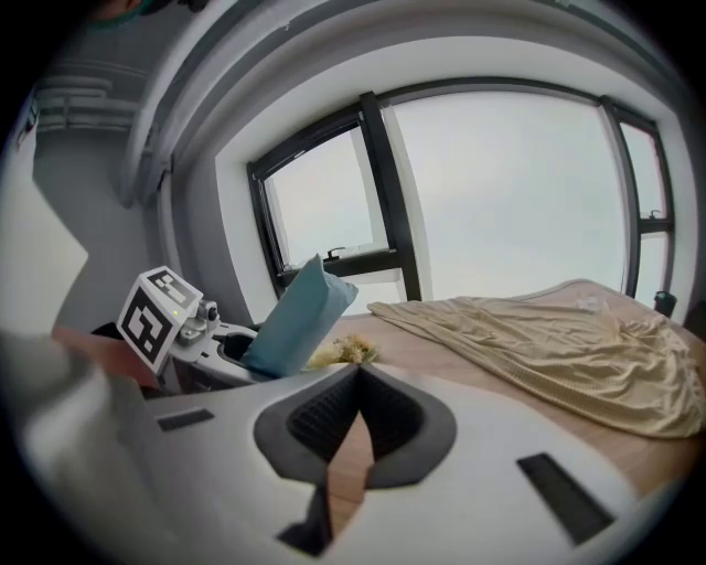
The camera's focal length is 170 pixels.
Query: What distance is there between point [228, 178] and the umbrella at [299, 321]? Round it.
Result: About 50 in apart.
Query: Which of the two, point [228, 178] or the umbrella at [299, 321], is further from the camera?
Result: Point [228, 178], by depth.
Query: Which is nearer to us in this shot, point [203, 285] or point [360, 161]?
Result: point [360, 161]
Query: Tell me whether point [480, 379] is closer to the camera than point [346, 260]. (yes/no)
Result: Yes
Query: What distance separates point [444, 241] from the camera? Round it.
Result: I'd say 32 in.
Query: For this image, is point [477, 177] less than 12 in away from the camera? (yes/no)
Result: No
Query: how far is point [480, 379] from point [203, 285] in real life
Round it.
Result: I'd say 67 in.
